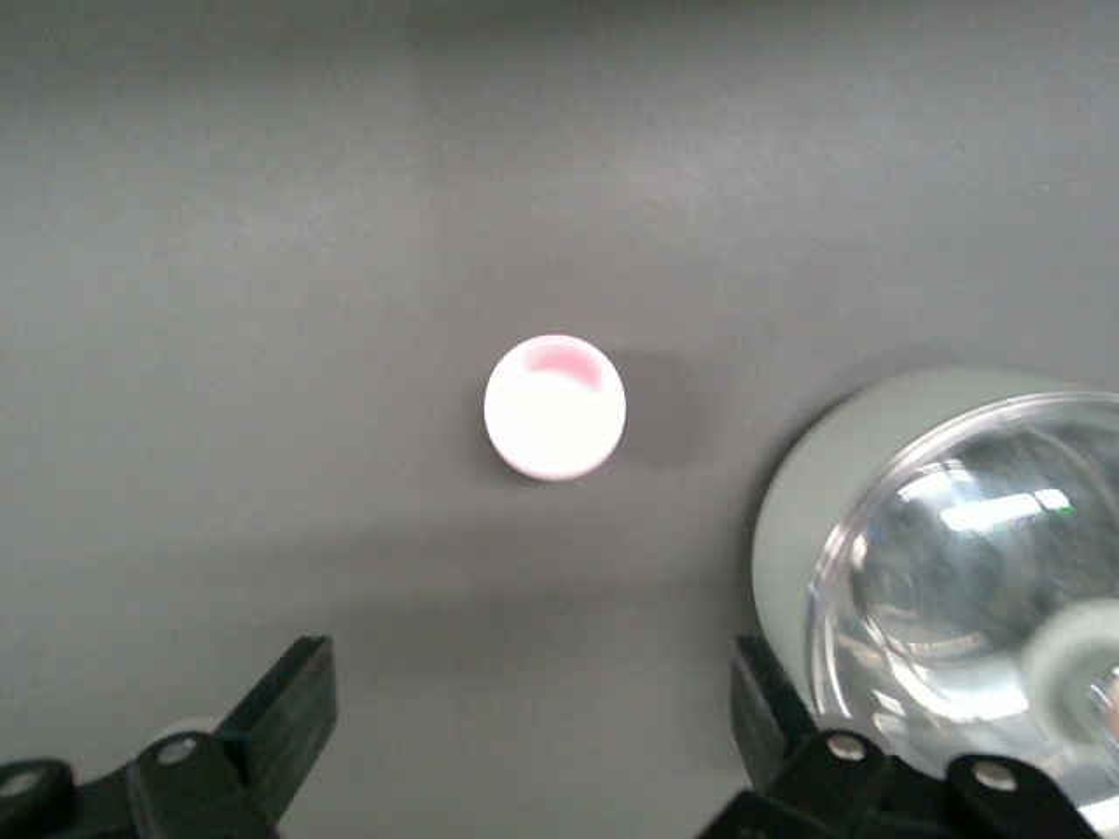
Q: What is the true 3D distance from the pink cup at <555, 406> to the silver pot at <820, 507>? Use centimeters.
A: 17.3 cm
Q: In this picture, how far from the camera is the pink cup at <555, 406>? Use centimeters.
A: 44.0 cm
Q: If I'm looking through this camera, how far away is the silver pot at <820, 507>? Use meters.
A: 0.361 m
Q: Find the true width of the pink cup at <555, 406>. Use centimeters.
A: 8.8 cm
